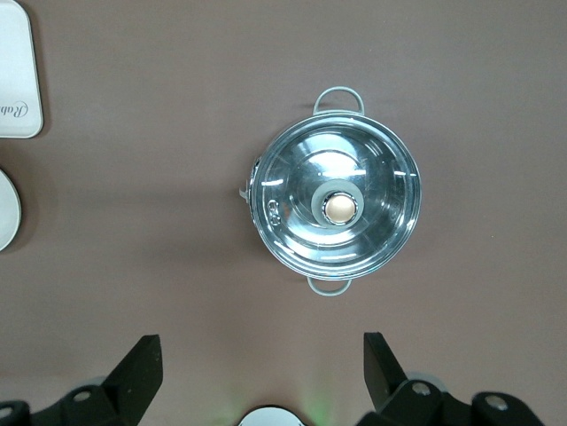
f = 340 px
Teleop here, how wide is the pot so I can set the jaws (metres)? Reply in plain English.
Answer: Maybe 0.242 m.
what is distance of the pot to the camera
Answer in metres. Reply in plain English.
Answer: The depth is 0.438 m.
